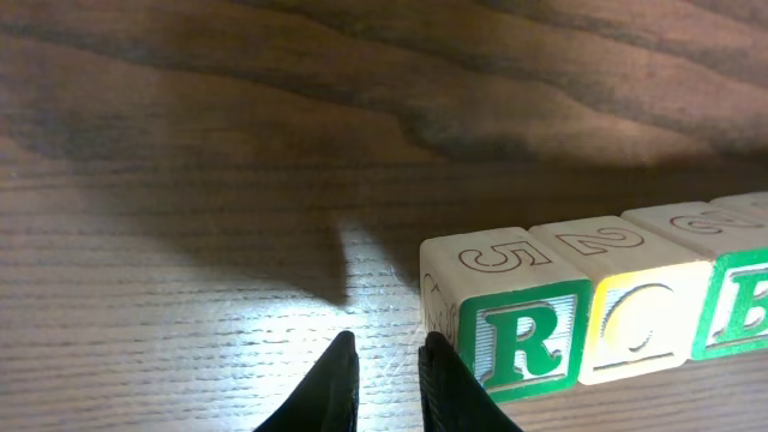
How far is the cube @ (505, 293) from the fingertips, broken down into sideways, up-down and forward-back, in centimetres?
Right 2.6 centimeters, up 2.3 centimeters, back 0.5 centimeters
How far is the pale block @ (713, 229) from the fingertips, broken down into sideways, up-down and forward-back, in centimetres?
Right 8.5 centimeters, up 2.5 centimeters, forward 1.7 centimeters
